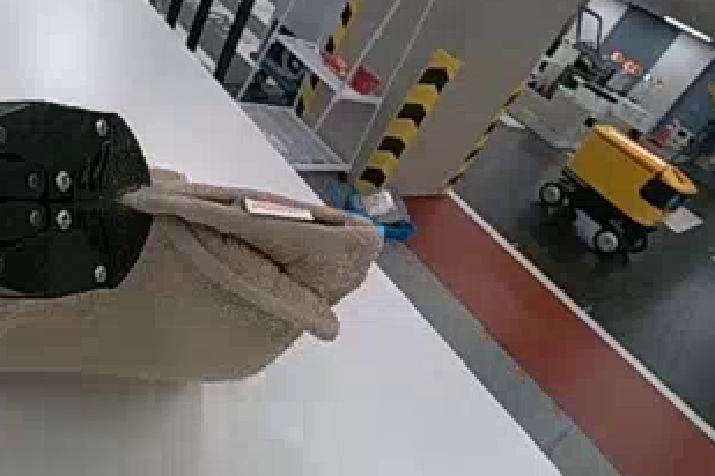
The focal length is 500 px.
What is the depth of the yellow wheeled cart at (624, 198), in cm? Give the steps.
Actual span ≈ 73.8 cm
Edges: (575, 153), (655, 226)
Span in pixels = sqrt((655 - 575)^2 + (226 - 153)^2) = 108 px
Distance from the camera = focal length * actual span / span in pixels = 500 * 73.8 / 108 = 341.7 cm
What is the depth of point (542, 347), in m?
2.259
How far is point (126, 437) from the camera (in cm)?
29.0
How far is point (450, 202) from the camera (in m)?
3.135
